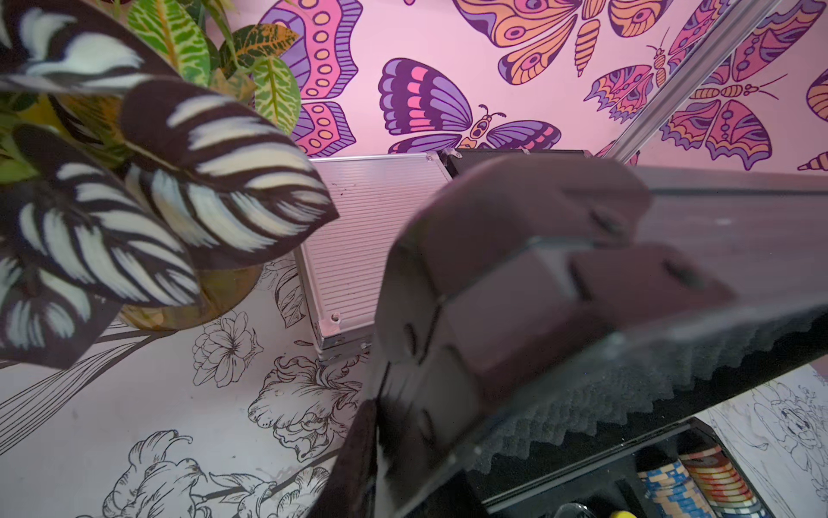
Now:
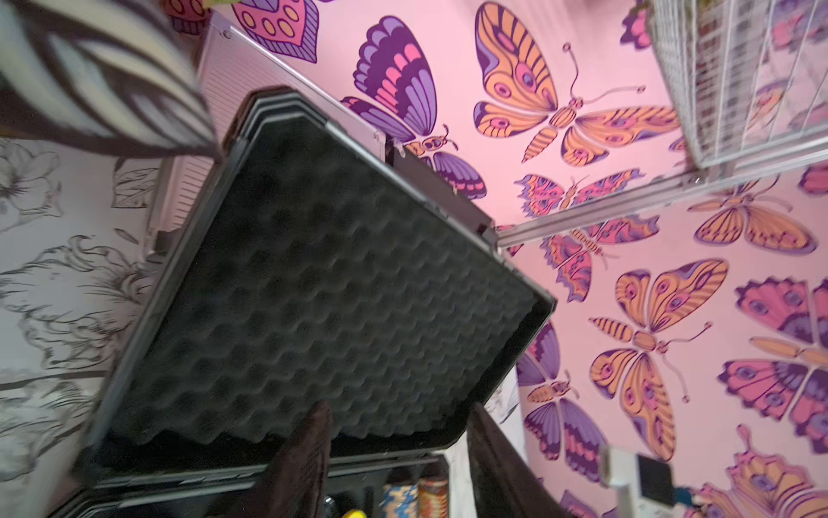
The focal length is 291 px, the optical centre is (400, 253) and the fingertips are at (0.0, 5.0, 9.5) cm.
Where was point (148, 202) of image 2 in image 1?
[304, 311]
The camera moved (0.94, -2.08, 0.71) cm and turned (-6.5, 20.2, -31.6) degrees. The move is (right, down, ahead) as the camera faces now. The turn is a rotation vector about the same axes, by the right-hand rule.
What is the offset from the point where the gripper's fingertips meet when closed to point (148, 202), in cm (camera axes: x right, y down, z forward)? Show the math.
In image 1: (304, 311)
Lens distortion: small, but non-square pixels can throw off triangulation
Depth: about 23.5 cm
Right of the camera: about -20.4 cm
Down from the camera: about -3.9 cm
From the fingertips = (right, down, depth) - fingertips = (-20.4, -3.9, 23.5) - (0.0, 5.0, 9.5) = (-20.4, -8.9, 14.0) cm
Would closing now pinch that exact spot? no
